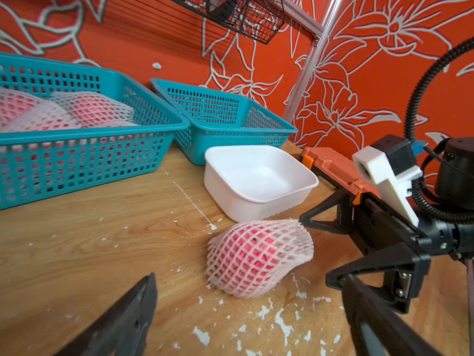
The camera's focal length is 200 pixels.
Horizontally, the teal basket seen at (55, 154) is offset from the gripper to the left.
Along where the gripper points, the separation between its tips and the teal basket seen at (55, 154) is 0.15m.
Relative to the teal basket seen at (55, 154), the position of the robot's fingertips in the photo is lower.
